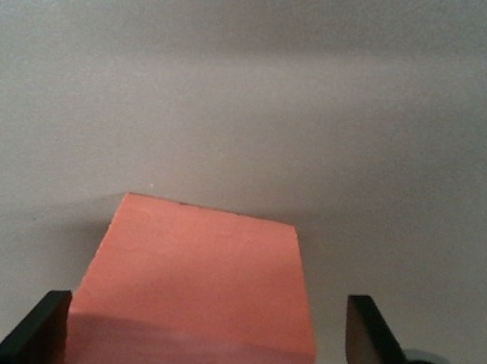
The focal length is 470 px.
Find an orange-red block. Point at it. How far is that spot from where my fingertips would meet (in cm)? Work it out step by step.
Where the fingertips would meet: at (210, 318), depth ≈ 16.4 cm
Orange-red block: at (190, 317), depth ≈ 11.5 cm
Forward = object depth − fingertip depth = 11.5 − 16.4 = -4.9 cm
Right of the fingertips ≈ -0.2 cm
Down from the fingertips ≈ -1.9 cm
Distance = √(forward² + right² + down²) = √((-4.9)² + (-0.2)² + (-1.9)²) = 5.3 cm
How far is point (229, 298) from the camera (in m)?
0.125
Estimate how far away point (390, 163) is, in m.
0.159
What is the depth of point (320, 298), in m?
0.182
